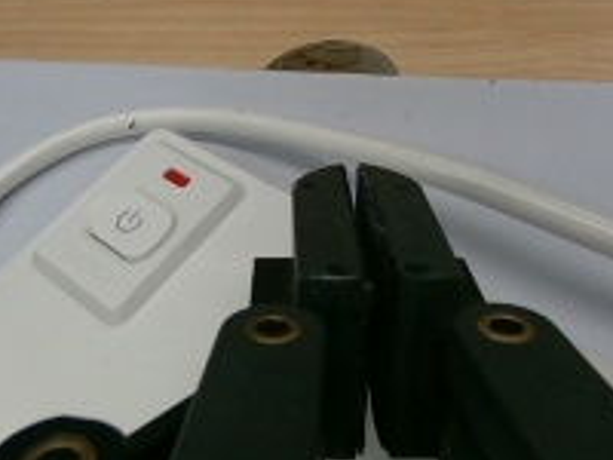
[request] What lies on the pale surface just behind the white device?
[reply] A white cable
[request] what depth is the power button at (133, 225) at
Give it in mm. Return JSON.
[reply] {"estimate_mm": 134}
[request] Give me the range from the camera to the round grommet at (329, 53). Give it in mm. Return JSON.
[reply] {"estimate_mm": 230}
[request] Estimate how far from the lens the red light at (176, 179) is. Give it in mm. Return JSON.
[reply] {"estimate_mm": 140}
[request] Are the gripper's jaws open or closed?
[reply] Closed, or nearly so
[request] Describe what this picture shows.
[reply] A black gripper is held over a white device with a power button and a small red rectangle, with a white cable behind it on a pale surface and light wood at the top.
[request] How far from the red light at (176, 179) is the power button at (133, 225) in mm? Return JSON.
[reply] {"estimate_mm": 14}
